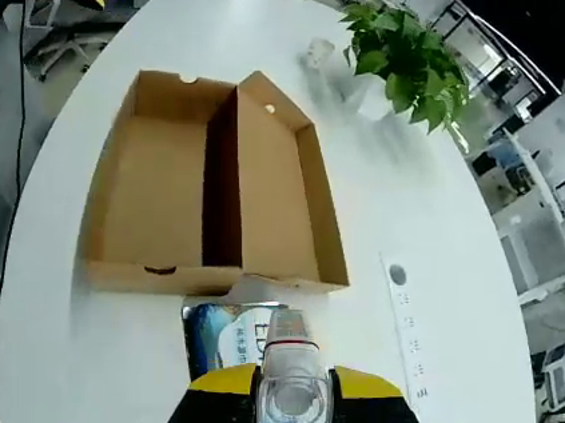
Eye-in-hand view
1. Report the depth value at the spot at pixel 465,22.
The depth is 388.7 cm.
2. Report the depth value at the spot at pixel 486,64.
The depth is 403.2 cm.
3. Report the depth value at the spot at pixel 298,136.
The depth is 49.3 cm.
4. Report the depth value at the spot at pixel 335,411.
The depth is 7.3 cm.
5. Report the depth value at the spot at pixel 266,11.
The depth is 88.8 cm.
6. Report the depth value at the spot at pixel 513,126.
The depth is 358.8 cm.
